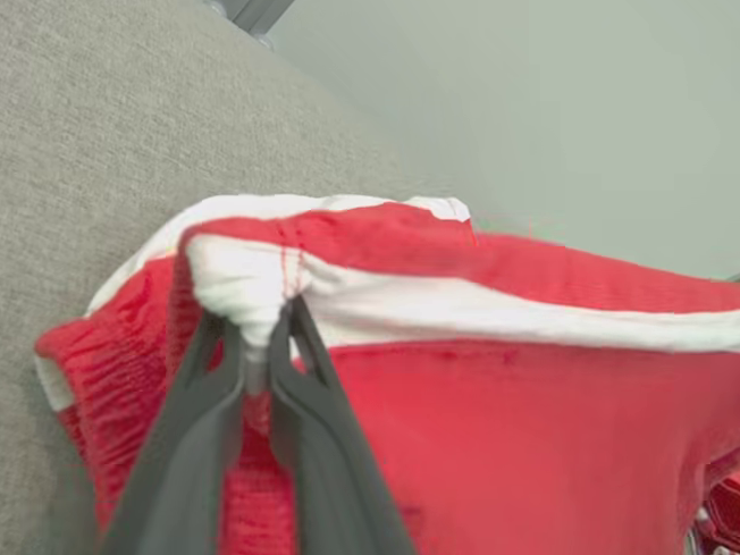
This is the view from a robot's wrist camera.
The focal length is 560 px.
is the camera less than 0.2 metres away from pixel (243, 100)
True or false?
false
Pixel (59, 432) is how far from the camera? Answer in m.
about 0.13 metres
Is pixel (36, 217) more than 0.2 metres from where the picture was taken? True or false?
false
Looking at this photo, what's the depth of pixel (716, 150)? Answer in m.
about 0.89 metres
